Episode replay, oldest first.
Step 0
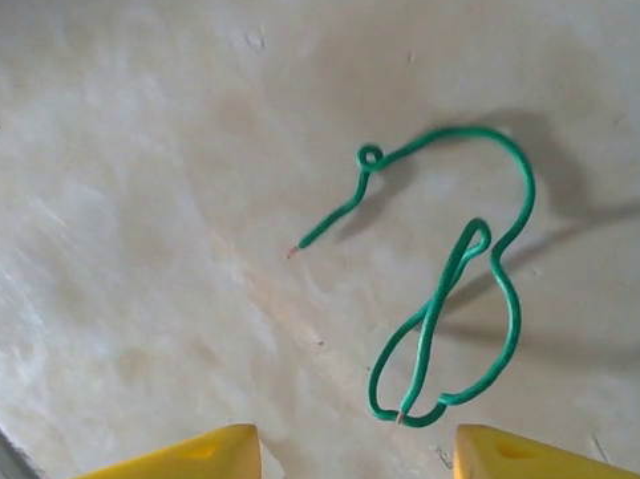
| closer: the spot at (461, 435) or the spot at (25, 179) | The spot at (461, 435) |
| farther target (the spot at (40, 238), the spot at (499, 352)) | The spot at (40, 238) |
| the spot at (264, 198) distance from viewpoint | 0.163 m |
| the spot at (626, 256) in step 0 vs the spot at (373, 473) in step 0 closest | The spot at (626, 256) in step 0 |
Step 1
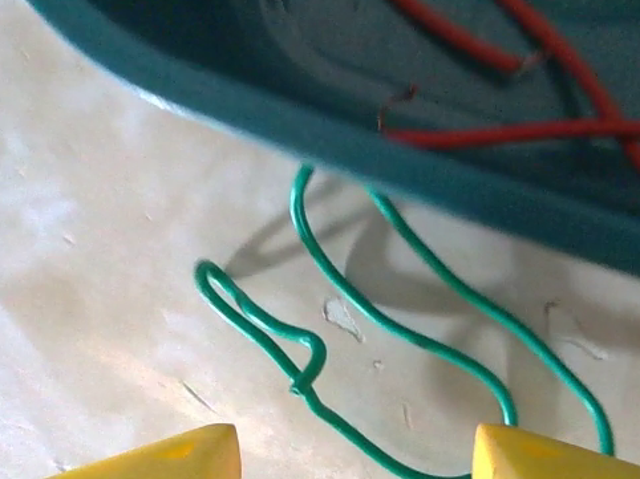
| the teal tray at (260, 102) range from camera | 0.058 m |
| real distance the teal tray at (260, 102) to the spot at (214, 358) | 0.088 m |
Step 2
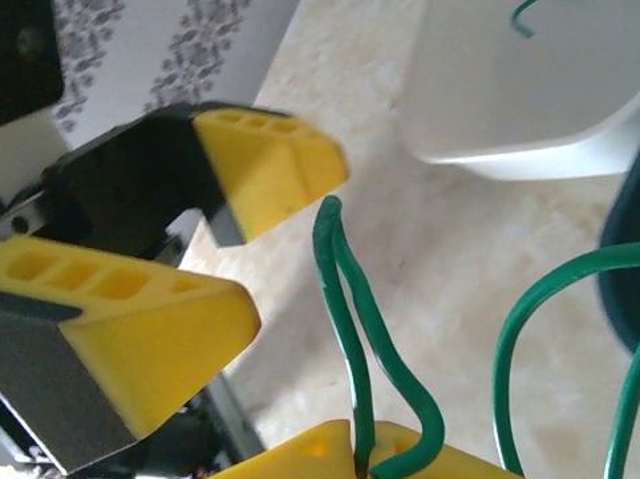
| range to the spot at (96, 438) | 0.126 m |
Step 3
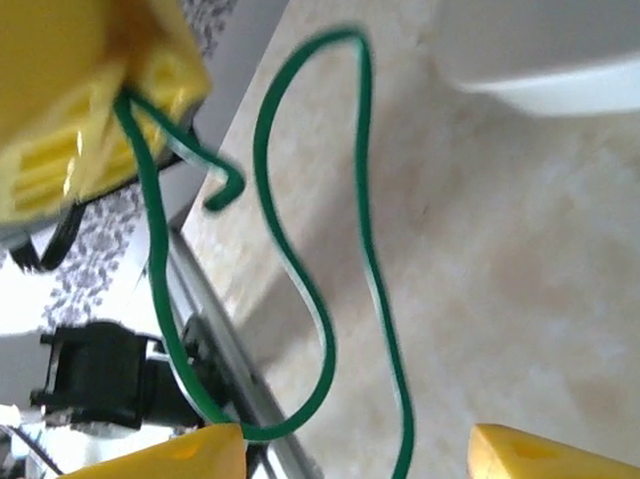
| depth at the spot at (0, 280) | 0.680 m |
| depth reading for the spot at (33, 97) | 0.077 m |
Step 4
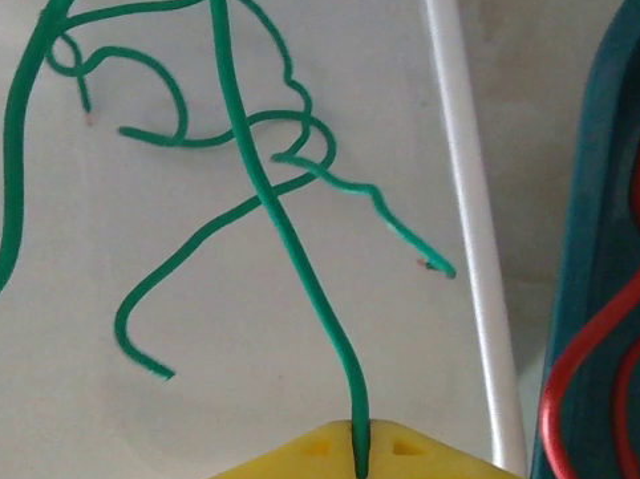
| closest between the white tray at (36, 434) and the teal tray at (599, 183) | The teal tray |
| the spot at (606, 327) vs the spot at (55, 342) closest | The spot at (606, 327) |
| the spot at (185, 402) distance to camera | 0.193 m |
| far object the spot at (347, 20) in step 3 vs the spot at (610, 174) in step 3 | The spot at (347, 20) in step 3 |
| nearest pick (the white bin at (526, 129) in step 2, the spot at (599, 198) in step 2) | The spot at (599, 198) in step 2 |
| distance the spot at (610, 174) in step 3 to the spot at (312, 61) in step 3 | 0.353 m |
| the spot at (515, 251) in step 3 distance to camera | 0.284 m |
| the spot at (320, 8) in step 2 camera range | 0.603 m |
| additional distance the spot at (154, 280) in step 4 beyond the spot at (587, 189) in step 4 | 0.104 m |
